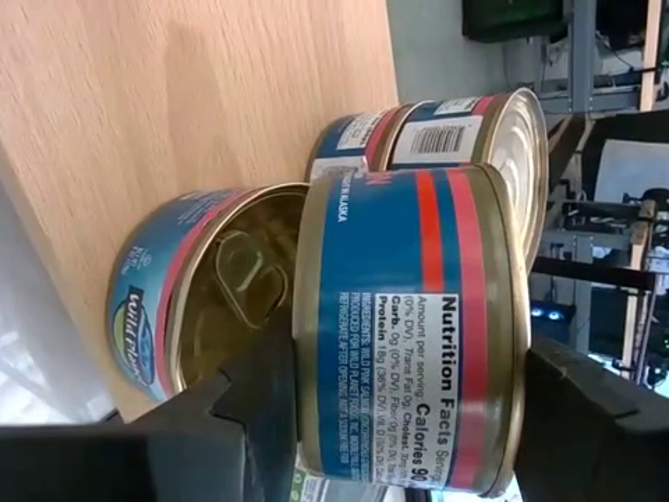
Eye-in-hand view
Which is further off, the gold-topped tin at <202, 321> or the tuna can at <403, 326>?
The gold-topped tin
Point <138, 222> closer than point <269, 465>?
No
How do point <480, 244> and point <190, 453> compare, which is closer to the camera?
Point <190, 453>
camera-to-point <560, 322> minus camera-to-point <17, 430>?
272.8 centimetres
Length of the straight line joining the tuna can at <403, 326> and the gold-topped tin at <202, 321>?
5.8 centimetres
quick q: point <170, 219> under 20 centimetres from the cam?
Yes
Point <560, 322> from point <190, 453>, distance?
310.7 centimetres
